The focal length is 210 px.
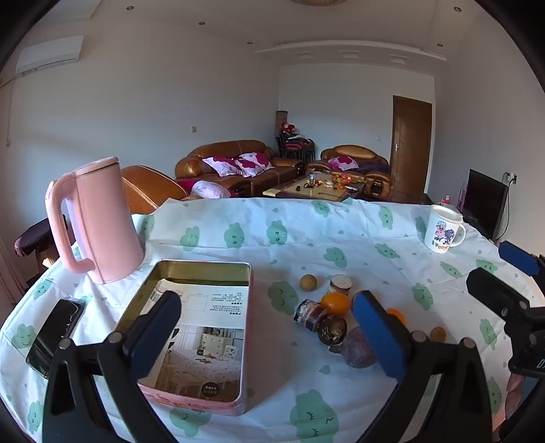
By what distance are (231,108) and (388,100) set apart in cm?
317.5

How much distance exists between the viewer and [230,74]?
2.809 meters

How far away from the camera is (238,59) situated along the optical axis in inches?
110.99

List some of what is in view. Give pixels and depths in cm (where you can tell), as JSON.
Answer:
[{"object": "pink kettle", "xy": [99, 218], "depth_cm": 26.9}, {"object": "black phone", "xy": [56, 332]}, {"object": "open pink tin", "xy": [201, 327], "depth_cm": 24.2}]

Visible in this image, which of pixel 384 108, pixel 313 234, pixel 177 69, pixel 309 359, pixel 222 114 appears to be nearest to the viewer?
pixel 309 359

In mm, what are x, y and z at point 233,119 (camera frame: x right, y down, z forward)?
(-578, -1988, 3214)

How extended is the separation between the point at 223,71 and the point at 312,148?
95.53 inches

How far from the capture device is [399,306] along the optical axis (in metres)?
0.260

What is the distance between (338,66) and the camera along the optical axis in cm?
324.8

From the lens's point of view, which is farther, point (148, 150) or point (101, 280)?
point (148, 150)

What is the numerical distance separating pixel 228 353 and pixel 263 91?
185.30 inches

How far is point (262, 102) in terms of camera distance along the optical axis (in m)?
3.754

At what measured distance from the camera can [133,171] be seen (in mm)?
1176

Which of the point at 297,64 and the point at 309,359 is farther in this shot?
the point at 297,64

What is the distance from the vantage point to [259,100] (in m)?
3.657

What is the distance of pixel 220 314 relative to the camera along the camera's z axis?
0.265 meters

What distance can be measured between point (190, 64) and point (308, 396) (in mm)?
3479

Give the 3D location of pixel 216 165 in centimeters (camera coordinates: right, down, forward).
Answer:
(-63.3, -84.9, 246.5)
